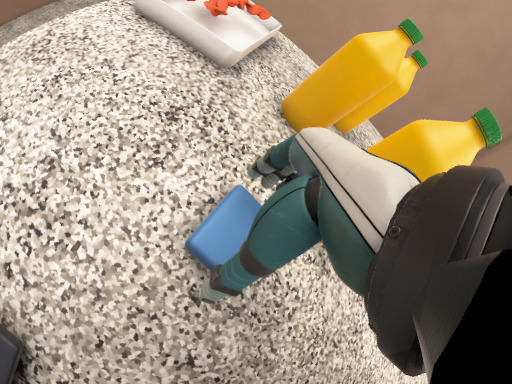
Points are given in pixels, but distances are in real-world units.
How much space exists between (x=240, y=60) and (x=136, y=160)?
0.980ft

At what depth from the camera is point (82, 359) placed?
0.11 m

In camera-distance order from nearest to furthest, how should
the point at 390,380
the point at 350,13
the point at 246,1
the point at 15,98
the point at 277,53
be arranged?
1. the point at 15,98
2. the point at 390,380
3. the point at 246,1
4. the point at 277,53
5. the point at 350,13

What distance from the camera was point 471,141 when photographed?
15.2cm

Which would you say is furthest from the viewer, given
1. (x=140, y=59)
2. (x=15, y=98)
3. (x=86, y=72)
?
(x=140, y=59)

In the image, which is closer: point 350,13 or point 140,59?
point 140,59

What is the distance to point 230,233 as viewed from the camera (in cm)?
21.0

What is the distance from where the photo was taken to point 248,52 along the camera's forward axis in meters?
0.39

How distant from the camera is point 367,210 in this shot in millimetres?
61

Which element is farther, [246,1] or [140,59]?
[246,1]

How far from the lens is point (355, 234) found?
0.06 metres

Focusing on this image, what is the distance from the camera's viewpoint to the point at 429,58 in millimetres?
1059

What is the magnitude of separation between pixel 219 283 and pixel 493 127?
10.82 inches

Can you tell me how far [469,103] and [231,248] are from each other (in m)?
2.01

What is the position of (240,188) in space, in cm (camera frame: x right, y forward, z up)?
(-1.6, 23.9, 0.4)

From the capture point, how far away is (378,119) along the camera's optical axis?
61.48 inches

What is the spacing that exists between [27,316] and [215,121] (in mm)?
294

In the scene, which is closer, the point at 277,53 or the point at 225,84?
the point at 225,84

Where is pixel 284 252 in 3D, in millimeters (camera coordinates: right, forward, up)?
(12, 97, -26)

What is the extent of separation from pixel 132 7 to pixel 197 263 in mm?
440

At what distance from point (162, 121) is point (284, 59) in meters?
0.41

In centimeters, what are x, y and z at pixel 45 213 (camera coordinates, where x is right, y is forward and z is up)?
(-17.3, 13.3, -1.8)

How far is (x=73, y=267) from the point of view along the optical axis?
0.441 feet
